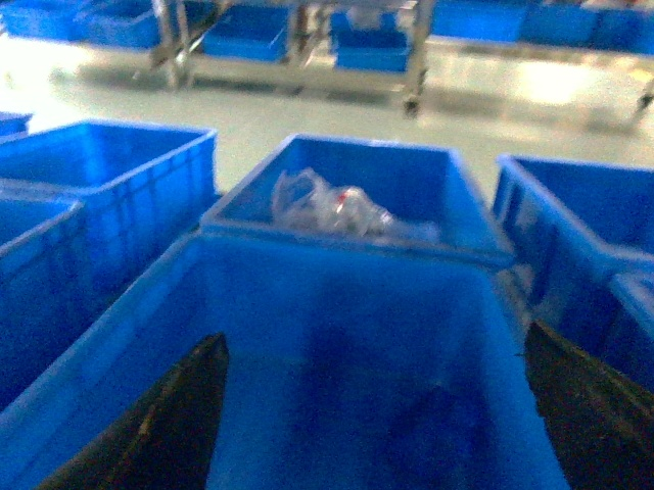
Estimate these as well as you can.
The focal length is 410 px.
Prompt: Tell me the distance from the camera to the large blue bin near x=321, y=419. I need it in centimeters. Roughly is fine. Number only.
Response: 43

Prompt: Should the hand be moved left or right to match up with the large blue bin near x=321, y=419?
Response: left

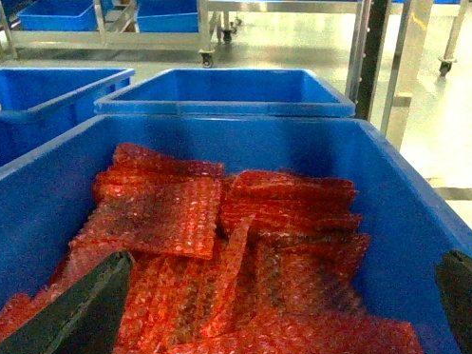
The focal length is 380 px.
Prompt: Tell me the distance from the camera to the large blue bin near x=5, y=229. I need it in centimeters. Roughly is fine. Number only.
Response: 30

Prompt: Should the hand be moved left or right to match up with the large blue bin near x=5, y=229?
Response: left

